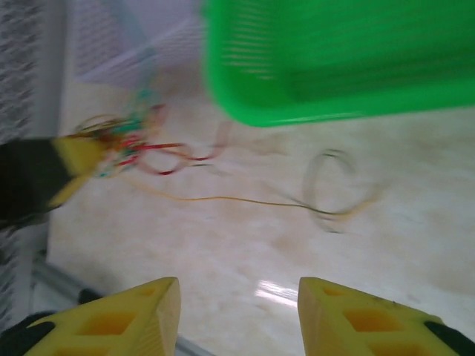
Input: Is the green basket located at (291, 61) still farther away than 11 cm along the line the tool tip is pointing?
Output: yes
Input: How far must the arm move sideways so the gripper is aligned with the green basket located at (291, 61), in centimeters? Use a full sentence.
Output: The TCP must translate sideways to align with the green basket located at (291, 61), by 6 cm to the right.
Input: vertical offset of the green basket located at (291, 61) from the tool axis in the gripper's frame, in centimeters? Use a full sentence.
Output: In the gripper's own frame, the vertical correction needed to align with the green basket located at (291, 61) is 5 cm up.
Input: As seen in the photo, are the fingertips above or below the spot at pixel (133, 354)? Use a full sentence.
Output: In the photo, the fingertips are above the spot at pixel (133, 354).
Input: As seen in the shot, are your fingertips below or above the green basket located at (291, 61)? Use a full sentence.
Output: In the shot, the fingertips are below the green basket located at (291, 61).
